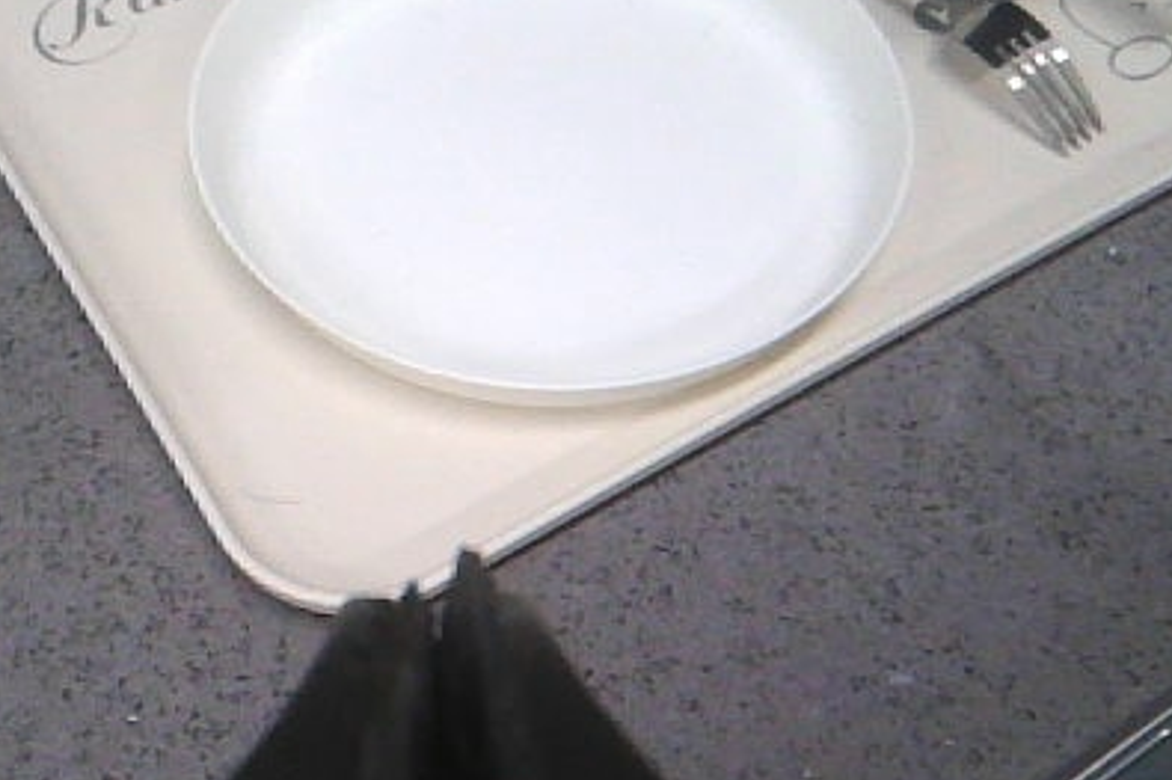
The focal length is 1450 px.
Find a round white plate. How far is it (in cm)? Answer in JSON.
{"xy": [550, 137], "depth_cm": 38.7}
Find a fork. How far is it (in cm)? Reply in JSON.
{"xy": [971, 7], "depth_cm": 41.4}
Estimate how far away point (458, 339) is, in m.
0.347
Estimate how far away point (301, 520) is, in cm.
32.5
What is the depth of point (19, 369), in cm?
35.1
